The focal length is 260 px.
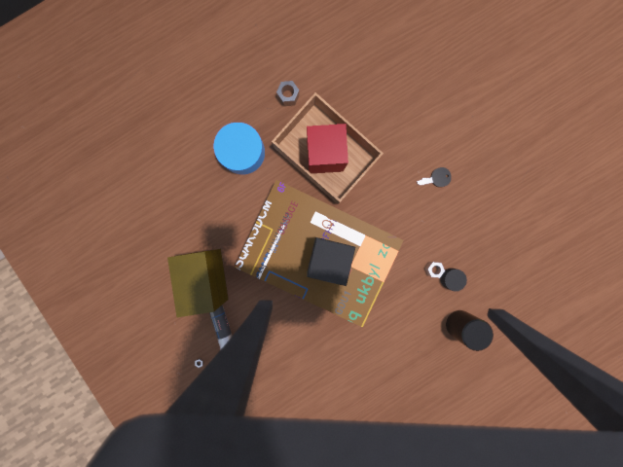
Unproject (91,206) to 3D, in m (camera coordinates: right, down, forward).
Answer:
(-0.293, -0.036, 0.353)

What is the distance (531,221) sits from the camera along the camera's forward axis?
36.2 cm

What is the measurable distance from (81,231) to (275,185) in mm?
270

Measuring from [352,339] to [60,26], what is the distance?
0.570m

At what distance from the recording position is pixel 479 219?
36.1 cm

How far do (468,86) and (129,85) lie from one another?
455 mm

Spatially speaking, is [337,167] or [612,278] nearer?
[337,167]

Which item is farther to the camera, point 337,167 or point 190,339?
point 190,339

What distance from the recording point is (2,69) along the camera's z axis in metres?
0.351

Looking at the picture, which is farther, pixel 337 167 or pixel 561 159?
pixel 561 159

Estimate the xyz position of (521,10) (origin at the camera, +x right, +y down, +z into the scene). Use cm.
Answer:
(28.5, -30.3, 36.0)

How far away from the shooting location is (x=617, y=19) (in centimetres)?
36.2

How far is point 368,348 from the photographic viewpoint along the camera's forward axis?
35.9 cm

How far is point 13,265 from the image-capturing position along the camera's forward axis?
1.155 feet

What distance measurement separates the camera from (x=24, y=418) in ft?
3.652

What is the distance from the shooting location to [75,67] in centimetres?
35.2

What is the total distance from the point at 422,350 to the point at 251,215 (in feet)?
0.972
